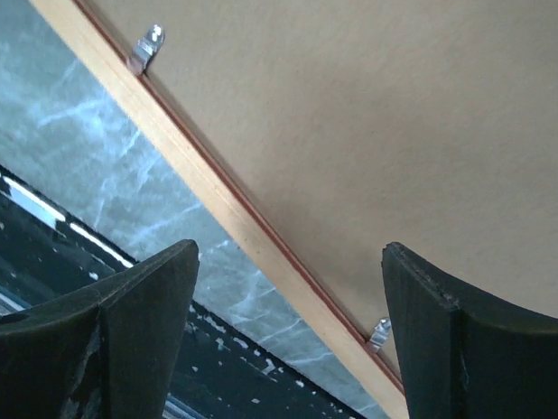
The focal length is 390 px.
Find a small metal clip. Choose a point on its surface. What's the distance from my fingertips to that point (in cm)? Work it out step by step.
Where the fingertips would meet: pixel (289, 249), depth: about 14.9 cm
Small metal clip: pixel (150, 43), depth: about 17.2 cm
Forward = object depth - fingertip depth = 17.2 - 14.9 = 2.3 cm
Right of the fingertips: about -6.3 cm
Down from the fingertips: about -8.8 cm
Distance = sqrt(forward^2 + right^2 + down^2) = sqrt(2.3^2 + (-6.3)^2 + (-8.8)^2) = 11.1 cm
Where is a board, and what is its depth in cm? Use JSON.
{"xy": [440, 118], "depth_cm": 17.7}
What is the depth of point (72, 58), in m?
0.181
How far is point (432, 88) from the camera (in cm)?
17.4
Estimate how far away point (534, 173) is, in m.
0.182
